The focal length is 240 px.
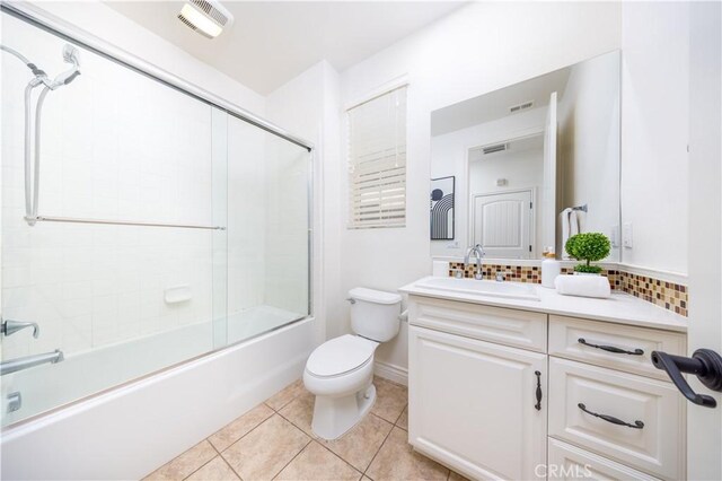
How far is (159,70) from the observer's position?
4.14 ft

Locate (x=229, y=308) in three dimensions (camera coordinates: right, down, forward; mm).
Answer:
(-1061, 551, 1915)

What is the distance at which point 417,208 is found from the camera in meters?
1.66

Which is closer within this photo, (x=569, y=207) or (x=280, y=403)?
(x=569, y=207)

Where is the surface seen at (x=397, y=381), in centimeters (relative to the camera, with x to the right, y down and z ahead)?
(27, 104, 175)

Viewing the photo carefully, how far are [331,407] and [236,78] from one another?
270cm

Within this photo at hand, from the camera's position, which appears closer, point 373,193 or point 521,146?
point 521,146

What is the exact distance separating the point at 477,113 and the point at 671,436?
156 centimetres

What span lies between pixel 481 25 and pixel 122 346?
3007mm

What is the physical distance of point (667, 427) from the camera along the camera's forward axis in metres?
0.68

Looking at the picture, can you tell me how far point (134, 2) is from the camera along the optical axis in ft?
4.82

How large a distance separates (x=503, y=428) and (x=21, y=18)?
249cm

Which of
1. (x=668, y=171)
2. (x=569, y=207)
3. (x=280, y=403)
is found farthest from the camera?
(x=280, y=403)

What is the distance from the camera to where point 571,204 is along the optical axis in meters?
1.22

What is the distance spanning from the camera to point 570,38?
122cm

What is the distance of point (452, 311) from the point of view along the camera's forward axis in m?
1.02

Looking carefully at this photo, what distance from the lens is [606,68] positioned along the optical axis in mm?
1139

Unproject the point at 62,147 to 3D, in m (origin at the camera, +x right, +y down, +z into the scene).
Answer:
(-1.74, -0.54, 1.39)

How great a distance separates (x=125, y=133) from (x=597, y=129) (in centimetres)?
280

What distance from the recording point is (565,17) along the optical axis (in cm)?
123

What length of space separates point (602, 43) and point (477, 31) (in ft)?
2.11

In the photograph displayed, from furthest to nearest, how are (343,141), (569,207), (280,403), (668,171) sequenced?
(343,141) > (280,403) > (569,207) > (668,171)

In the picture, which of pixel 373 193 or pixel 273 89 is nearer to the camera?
pixel 373 193
